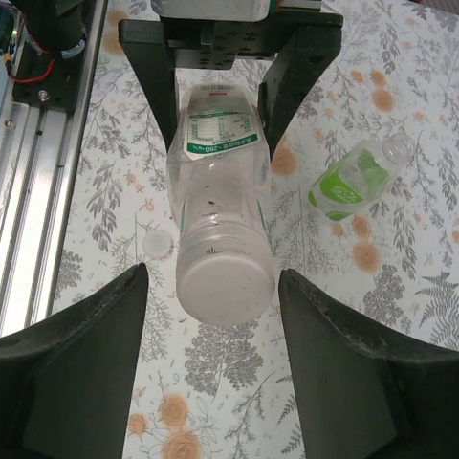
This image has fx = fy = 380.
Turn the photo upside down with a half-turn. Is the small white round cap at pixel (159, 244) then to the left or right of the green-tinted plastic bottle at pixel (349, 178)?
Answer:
right
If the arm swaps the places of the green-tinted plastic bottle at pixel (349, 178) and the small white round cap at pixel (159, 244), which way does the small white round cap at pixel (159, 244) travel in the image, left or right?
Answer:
right
